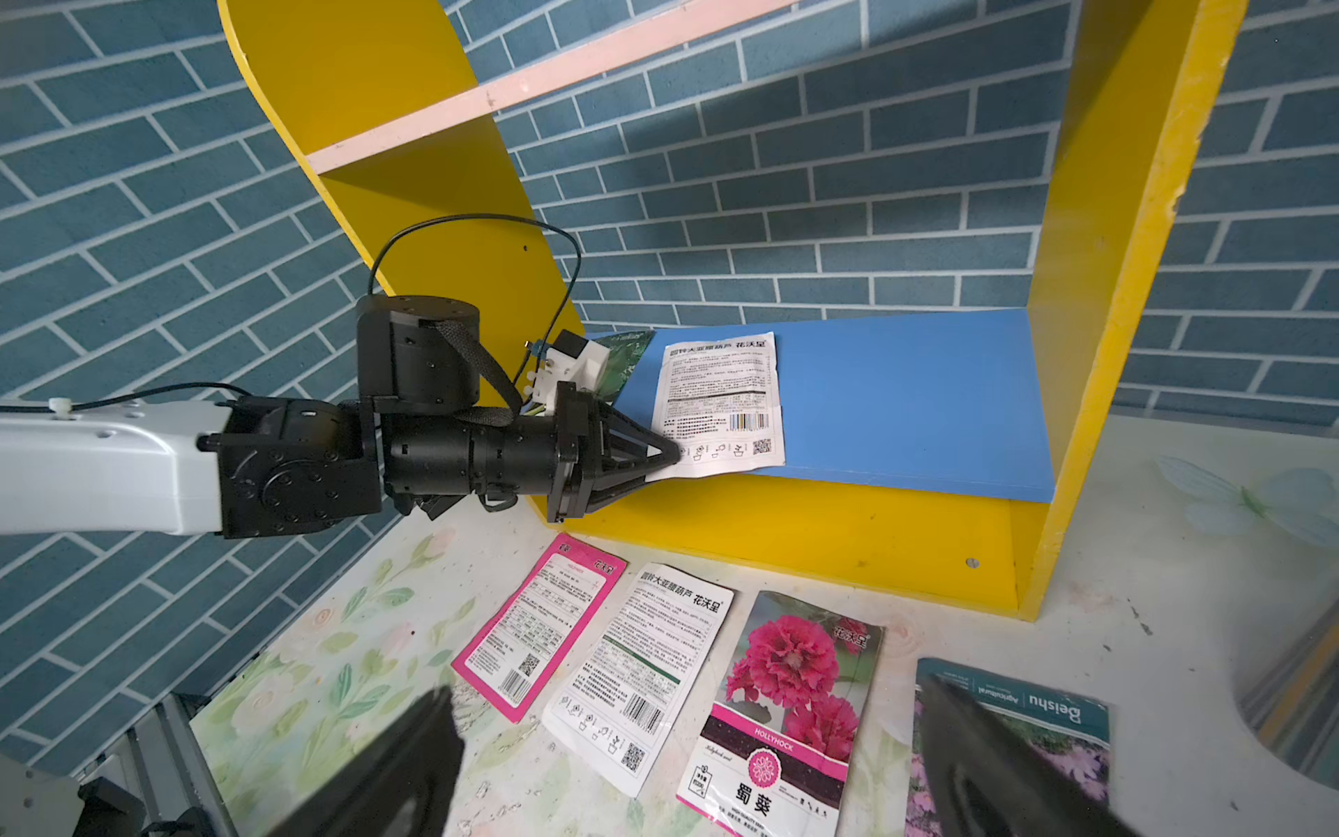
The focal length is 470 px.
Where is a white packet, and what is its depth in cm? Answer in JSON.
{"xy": [611, 713], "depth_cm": 41.2}
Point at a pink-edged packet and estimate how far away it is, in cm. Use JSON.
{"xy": [509, 660], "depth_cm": 48.0}
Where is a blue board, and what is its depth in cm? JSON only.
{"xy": [913, 393], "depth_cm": 38.2}
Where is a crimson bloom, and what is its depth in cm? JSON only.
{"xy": [825, 722], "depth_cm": 36.2}
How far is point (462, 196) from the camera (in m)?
0.462
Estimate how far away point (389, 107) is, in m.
0.396
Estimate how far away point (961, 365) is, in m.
0.388
